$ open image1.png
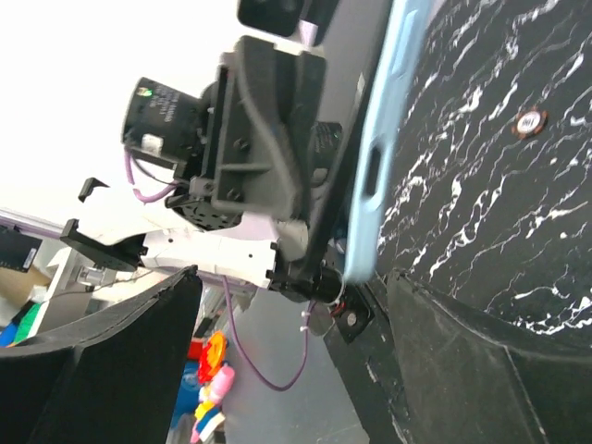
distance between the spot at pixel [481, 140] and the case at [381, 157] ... 441 millimeters
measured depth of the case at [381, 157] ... 124 millimeters
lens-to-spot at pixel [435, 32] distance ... 667 millimeters
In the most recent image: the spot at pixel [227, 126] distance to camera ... 207 millimeters
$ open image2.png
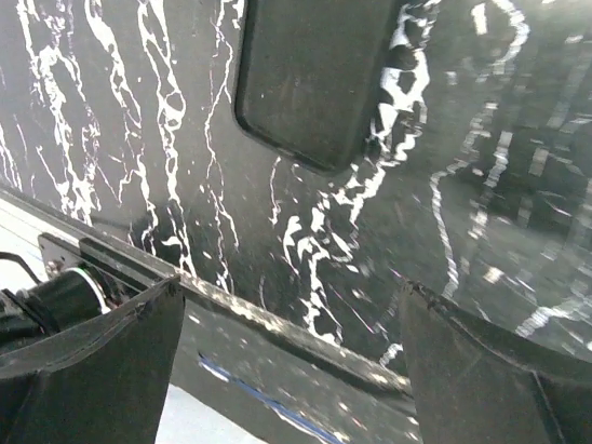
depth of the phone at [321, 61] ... 204 millimeters
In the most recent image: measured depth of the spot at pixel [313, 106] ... 214 millimeters
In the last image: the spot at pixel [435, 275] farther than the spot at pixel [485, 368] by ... 140 millimeters
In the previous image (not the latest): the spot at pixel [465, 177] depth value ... 495 millimeters
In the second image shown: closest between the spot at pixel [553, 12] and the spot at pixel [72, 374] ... the spot at pixel [72, 374]
